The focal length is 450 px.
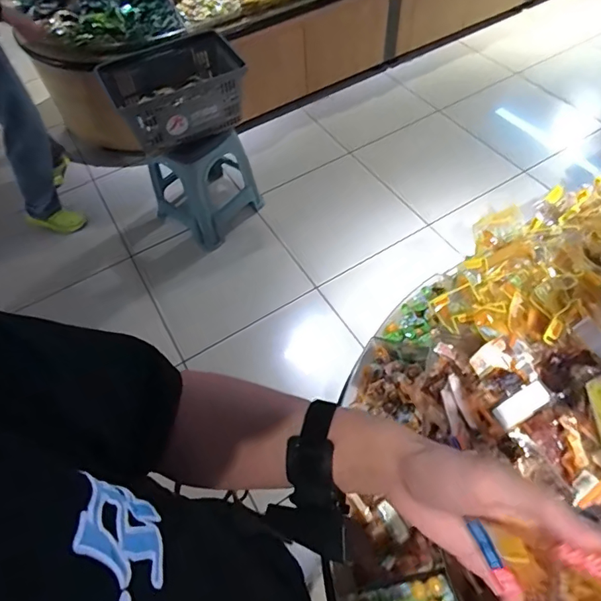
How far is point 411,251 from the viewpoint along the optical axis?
203.9 cm

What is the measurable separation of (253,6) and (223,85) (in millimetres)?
707

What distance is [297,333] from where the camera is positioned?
1.803 m

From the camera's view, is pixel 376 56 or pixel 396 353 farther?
pixel 376 56

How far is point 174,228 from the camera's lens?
6.485ft

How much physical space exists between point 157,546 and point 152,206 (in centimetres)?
187.3

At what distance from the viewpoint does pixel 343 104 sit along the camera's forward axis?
2.347 m

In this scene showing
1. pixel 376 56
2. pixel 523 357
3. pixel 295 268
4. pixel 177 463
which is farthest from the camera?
pixel 376 56

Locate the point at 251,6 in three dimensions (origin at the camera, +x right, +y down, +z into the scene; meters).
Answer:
(-0.217, -1.295, 1.885)

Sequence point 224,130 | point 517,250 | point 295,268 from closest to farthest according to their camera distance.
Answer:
point 517,250 < point 224,130 < point 295,268

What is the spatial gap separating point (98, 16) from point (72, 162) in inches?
29.03

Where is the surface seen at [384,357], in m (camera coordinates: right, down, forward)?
(0.192, 0.127, 1.057)

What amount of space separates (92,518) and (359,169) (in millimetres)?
2138

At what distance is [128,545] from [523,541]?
0.228 meters

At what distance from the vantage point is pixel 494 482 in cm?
28.3

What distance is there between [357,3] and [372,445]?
2465mm

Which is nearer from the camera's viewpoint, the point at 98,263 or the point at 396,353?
the point at 396,353

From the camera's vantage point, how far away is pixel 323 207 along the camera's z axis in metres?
2.192

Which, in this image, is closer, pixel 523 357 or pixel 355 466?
pixel 355 466

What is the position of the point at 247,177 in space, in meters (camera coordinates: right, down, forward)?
(-0.218, -0.505, 1.817)

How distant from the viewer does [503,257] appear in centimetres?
75.1

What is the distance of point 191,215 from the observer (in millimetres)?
1952

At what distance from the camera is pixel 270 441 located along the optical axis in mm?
361
